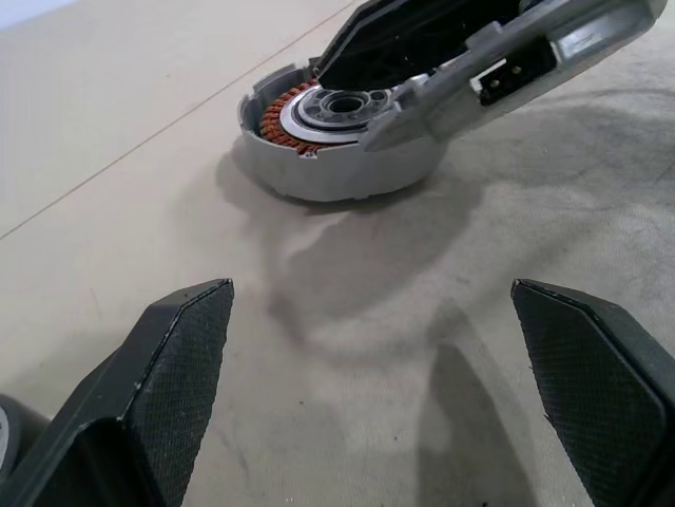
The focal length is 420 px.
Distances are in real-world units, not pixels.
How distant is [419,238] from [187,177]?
123 millimetres

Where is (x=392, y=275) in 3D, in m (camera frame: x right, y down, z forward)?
(0.019, 0.007, 0.148)

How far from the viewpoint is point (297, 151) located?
6.34 inches

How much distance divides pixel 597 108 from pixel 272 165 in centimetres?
16.4

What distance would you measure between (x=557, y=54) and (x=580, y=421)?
84mm

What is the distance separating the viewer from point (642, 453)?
0.06 metres

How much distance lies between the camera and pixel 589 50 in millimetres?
101

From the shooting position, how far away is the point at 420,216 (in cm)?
16.8

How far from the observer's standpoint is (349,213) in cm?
17.5

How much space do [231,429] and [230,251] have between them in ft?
0.24

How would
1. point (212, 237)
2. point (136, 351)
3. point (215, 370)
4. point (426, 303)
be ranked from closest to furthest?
point (136, 351)
point (215, 370)
point (426, 303)
point (212, 237)

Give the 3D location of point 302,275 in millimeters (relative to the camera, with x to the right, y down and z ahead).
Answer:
(-13, 7, 154)

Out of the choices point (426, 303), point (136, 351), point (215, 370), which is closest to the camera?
point (136, 351)

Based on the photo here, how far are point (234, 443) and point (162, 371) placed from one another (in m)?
0.06

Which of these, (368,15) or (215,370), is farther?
(368,15)

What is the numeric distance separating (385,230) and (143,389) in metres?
0.12

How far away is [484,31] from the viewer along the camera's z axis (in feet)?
0.32

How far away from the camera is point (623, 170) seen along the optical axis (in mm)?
173

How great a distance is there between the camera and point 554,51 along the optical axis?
3.92 inches

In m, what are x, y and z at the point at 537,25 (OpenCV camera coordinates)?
(0.046, -0.053, 0.095)

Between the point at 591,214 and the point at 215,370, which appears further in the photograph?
the point at 591,214

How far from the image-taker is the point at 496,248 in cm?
15.0

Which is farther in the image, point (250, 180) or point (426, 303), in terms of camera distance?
point (250, 180)
